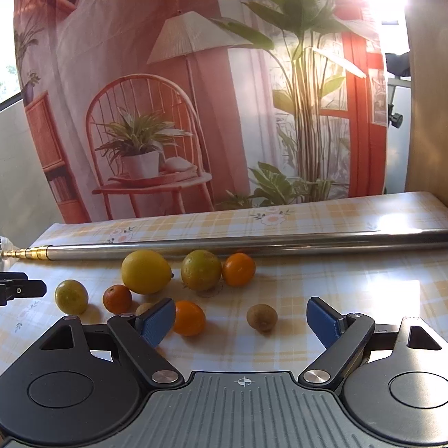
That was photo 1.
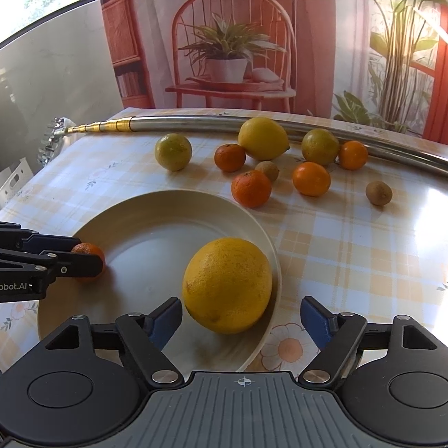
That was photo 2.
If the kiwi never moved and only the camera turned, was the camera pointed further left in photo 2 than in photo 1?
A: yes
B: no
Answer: A
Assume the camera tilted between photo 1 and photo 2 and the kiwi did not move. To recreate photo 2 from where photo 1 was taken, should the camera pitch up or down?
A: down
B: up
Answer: A
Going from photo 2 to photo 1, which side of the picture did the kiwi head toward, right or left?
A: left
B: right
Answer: A
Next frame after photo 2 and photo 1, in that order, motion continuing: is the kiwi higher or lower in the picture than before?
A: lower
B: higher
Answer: A
